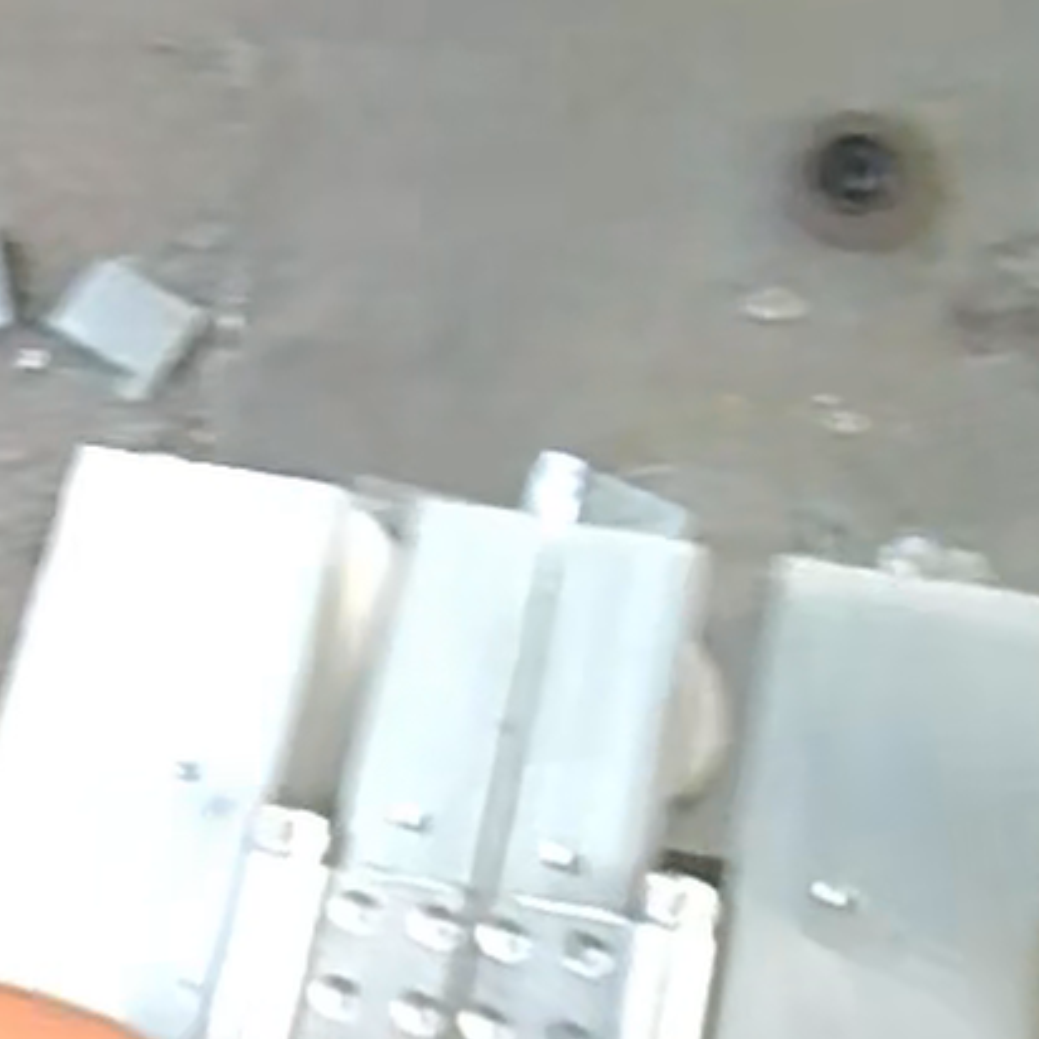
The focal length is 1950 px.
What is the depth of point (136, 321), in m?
1.298
